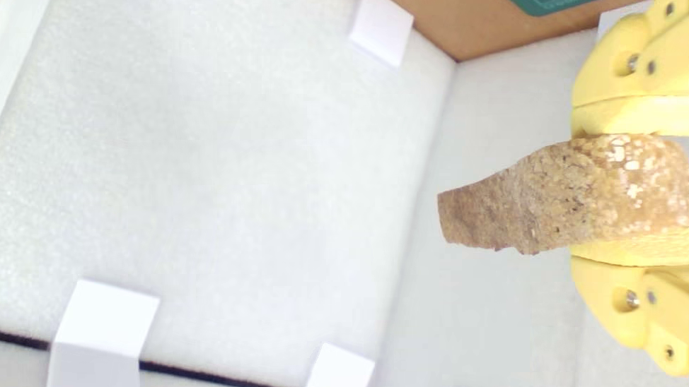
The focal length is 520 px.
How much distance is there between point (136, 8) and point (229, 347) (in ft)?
1.073

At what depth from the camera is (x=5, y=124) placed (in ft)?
1.290

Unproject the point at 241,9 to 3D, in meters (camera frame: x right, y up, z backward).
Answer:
(-0.100, 0.180, -0.509)

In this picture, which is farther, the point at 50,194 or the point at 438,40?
the point at 438,40

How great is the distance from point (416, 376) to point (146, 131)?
36.9 centimetres

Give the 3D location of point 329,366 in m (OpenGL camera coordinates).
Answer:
(-0.016, -0.187, -0.576)

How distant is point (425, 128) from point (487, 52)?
0.113 m

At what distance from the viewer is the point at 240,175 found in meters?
0.510

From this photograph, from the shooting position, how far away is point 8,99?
39.4 cm

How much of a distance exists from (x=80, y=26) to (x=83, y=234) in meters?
0.175

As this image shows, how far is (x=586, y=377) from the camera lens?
0.457 metres

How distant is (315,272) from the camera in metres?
0.564

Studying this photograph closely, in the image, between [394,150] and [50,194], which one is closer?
[50,194]

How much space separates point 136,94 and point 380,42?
0.919 feet

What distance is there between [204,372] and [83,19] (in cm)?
33.4

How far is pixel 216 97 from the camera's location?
0.495 metres

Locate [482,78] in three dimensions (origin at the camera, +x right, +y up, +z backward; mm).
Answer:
(161, 135, -640)

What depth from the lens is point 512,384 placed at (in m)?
0.497

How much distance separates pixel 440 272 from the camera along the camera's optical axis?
59.0cm

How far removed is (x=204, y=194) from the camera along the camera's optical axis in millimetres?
489

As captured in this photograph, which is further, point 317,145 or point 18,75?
point 317,145
